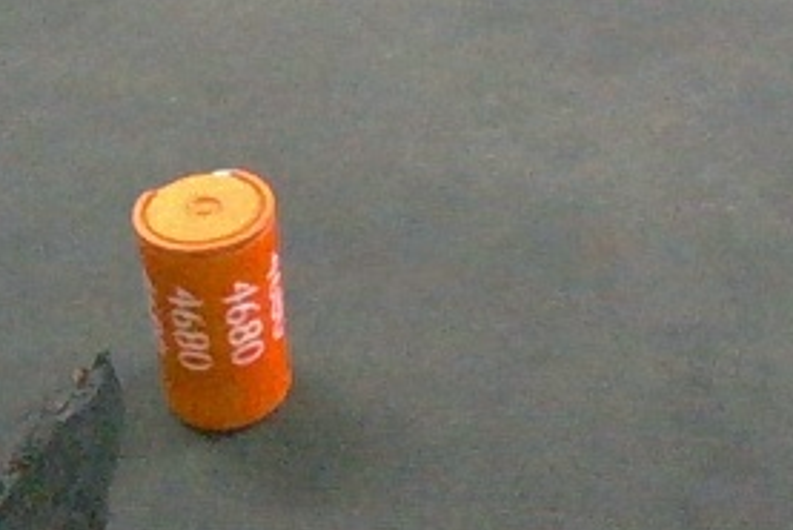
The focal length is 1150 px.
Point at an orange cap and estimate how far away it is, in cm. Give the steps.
Position in the image: (216, 299)
Endpoints: (197, 173), (240, 427)
Size in the image = √((240 - 197)² + (427 - 173)²) = 258 px
True size ≈ 8.9 cm
Depth = focal length × true size / size in the image = 1150 × 8.9 / 258 = 39.7 cm
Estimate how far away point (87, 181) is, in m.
0.535
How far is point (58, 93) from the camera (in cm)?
61.0
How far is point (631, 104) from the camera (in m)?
0.616
